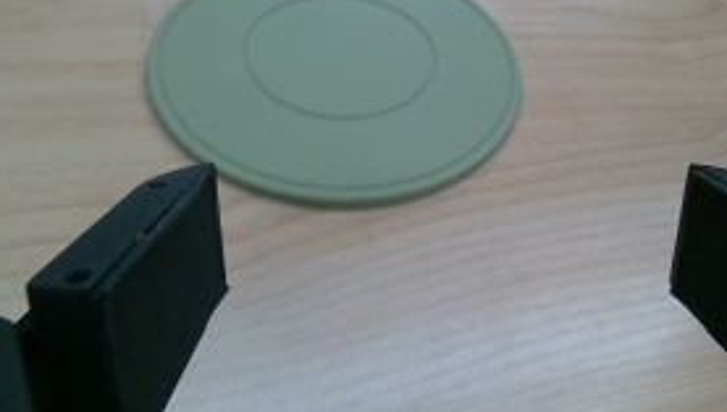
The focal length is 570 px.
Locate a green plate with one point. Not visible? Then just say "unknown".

[334, 77]

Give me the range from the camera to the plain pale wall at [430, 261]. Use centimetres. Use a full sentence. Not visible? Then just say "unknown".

unknown

